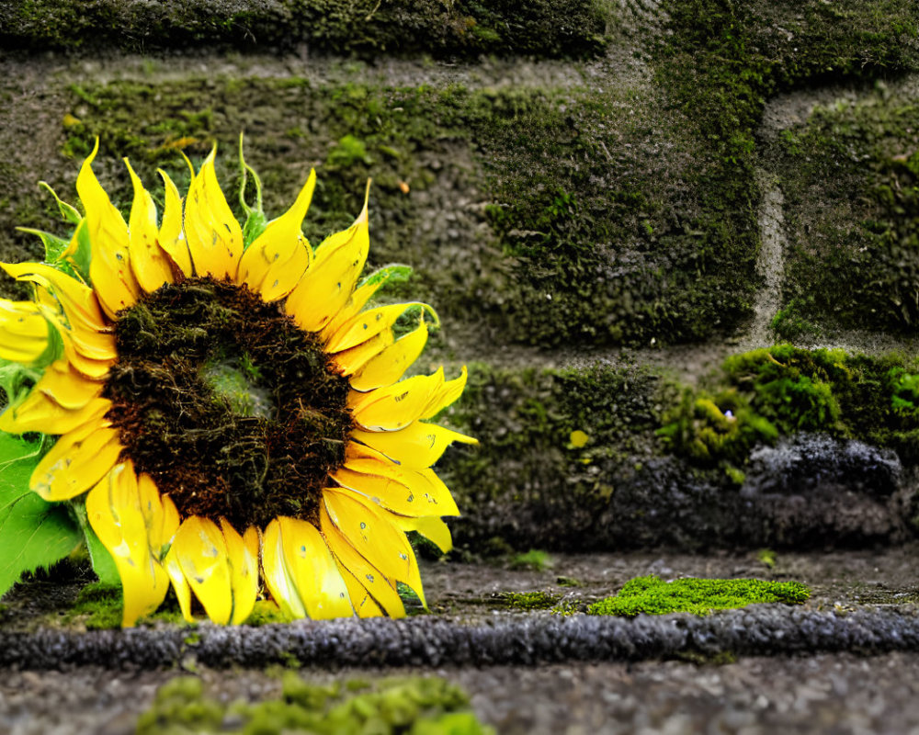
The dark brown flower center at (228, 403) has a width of 10.6 cm.
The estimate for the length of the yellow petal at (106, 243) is 6.5 cm.
